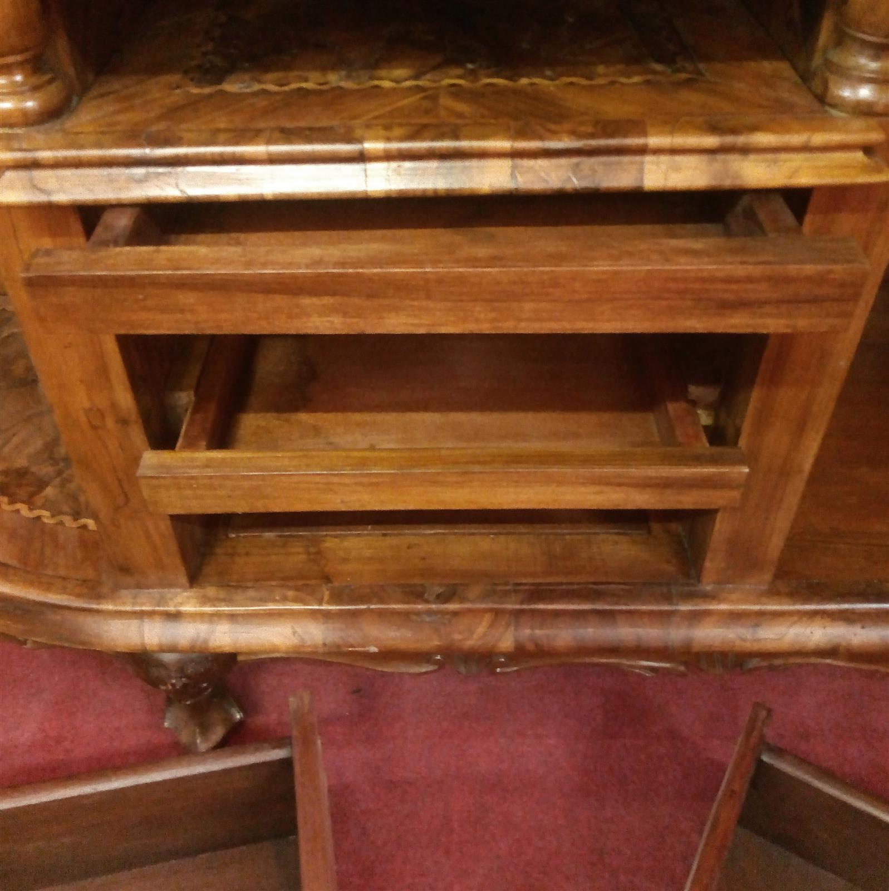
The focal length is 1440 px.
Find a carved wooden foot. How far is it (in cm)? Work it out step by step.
Location: (192, 694)
Opposite edges: (160, 653), (225, 735)
Size in pixels = √((225 − 160)² + (735 − 653)²) = 105 px
True size ≈ 9.0 cm
Distance = focal length × true size / size in pixels = 1440 × 9.0 / 105 = 123.4 cm
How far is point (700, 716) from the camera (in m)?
1.382
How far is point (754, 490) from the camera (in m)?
1.050
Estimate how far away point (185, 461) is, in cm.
101.9
